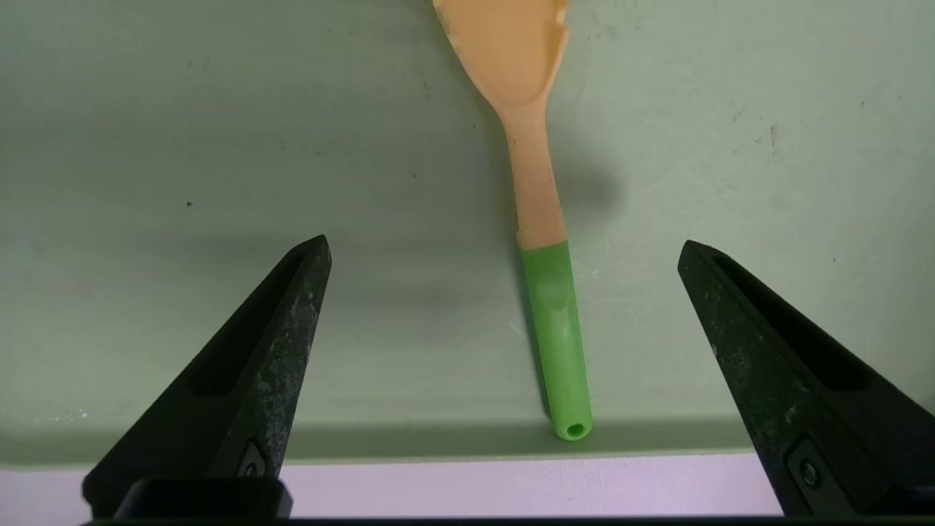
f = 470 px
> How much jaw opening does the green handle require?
Approximately 0.6 inches.
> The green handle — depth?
Approximately 5.9 inches.
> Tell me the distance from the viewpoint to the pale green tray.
Approximately 5.3 inches.
